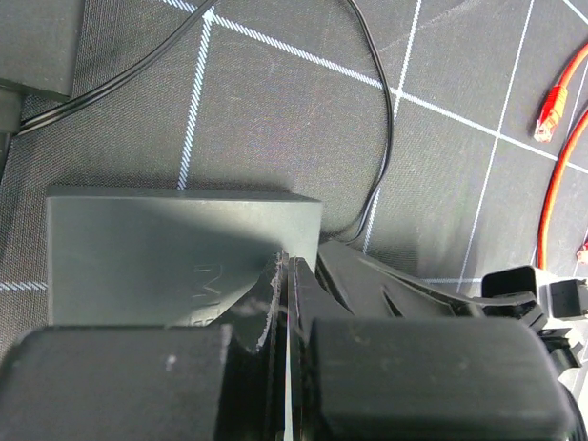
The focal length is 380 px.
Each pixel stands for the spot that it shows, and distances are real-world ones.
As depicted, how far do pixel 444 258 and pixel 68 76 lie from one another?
0.239 metres

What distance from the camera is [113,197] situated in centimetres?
11.5

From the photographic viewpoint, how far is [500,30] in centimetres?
23.8

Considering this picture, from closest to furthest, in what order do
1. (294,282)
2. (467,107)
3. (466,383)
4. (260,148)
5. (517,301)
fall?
(466,383), (294,282), (260,148), (517,301), (467,107)

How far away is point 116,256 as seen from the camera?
11.8 cm

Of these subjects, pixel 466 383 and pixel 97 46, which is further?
pixel 97 46

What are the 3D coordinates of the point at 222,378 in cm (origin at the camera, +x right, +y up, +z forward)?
(-0.7, -1.6, 3.7)

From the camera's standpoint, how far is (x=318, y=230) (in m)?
0.159

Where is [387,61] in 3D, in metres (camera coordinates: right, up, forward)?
(0.049, 0.083, 0.194)

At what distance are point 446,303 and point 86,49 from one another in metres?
0.185

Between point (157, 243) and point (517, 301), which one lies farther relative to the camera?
point (517, 301)

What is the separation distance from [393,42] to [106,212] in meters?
0.162

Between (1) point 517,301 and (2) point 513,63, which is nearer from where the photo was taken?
(1) point 517,301

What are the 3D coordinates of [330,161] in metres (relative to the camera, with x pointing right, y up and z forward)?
(0.018, 0.030, 0.188)

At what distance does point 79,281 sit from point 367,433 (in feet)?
0.365

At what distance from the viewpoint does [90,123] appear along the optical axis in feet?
0.425

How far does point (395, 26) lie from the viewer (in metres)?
0.192

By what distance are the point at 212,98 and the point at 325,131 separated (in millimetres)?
59

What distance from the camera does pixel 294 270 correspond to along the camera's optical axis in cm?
12.8

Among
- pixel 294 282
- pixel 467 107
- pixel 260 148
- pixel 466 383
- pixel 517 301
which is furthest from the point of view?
pixel 467 107

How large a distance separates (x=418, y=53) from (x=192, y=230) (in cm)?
15.9

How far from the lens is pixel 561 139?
31.2cm

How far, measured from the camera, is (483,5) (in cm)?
22.4
